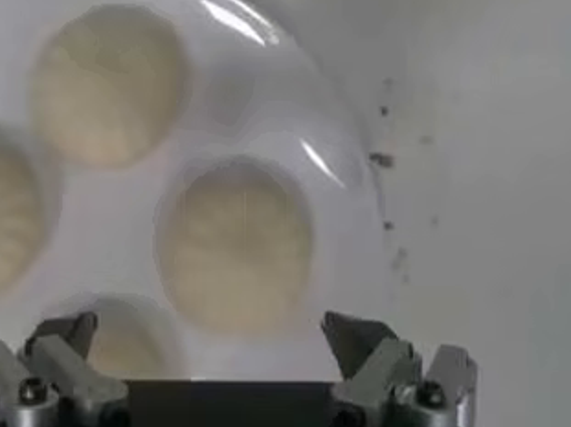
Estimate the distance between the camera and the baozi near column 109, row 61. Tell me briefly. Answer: Approximately 296 mm.
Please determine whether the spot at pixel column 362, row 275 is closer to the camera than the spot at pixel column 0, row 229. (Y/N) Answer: N.
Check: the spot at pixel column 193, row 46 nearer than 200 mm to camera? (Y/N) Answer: N.
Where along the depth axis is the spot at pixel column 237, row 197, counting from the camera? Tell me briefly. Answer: Close to 317 mm.
